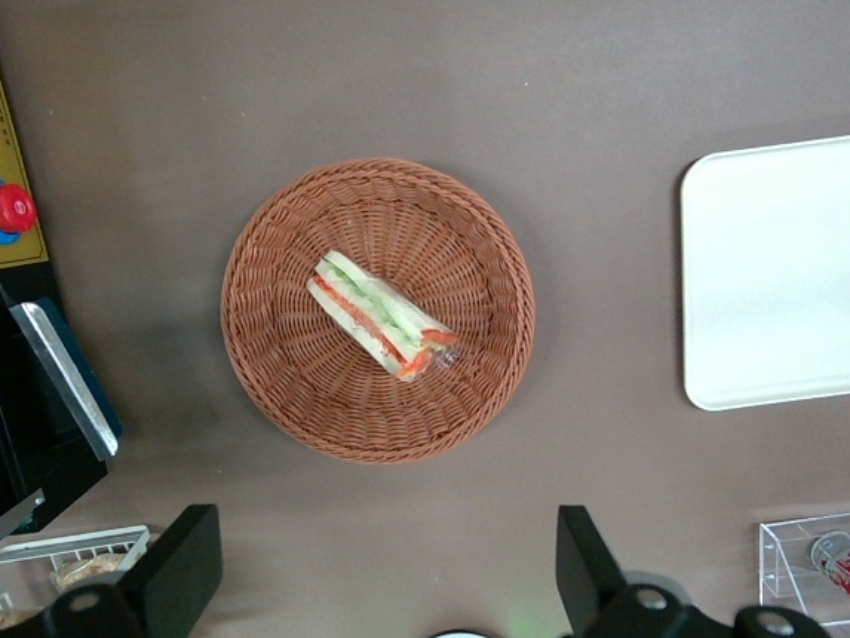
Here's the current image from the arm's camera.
Query: Tell me the width of the basket at x=298, y=385 in the real world. (in metres) Number only.
Result: 0.293
Query: So how far is the tray at x=795, y=272 from the basket at x=298, y=385? (in metres) Number only.
Result: 0.519
